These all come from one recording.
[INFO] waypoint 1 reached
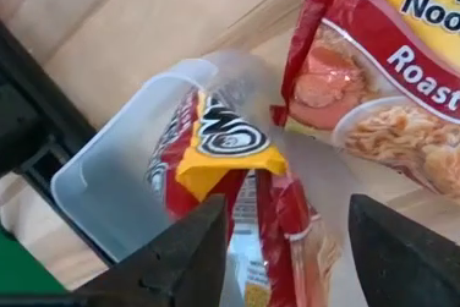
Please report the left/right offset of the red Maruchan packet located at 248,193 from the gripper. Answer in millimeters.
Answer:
left 11
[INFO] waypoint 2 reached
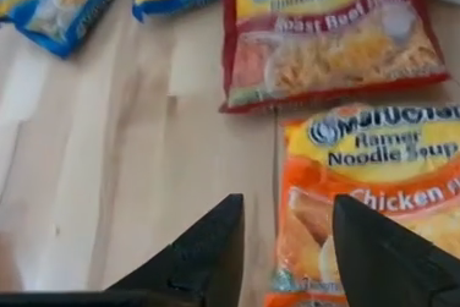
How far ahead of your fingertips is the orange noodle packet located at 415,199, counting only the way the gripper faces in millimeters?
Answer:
78
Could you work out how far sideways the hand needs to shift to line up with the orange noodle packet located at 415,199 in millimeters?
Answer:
right 70
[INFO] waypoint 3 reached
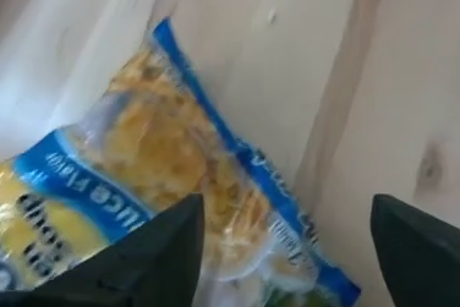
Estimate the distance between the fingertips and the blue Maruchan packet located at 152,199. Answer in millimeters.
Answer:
56
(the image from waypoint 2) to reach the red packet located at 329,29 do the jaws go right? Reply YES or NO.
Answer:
YES
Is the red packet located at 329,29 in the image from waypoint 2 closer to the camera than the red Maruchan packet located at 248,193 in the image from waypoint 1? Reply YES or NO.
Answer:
NO
